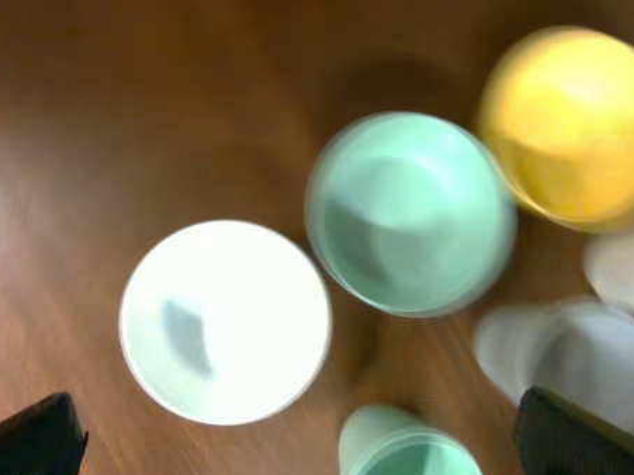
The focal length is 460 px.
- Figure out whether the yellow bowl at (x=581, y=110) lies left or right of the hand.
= right
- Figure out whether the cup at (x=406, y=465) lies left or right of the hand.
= right
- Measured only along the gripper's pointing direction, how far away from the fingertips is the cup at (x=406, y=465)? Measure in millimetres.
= 108
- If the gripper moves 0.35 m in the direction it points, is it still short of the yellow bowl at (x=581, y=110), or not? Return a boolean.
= false
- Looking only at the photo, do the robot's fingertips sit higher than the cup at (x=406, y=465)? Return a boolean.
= true
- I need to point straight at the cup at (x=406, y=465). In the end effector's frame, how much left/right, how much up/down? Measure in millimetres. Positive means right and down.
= 59, 149
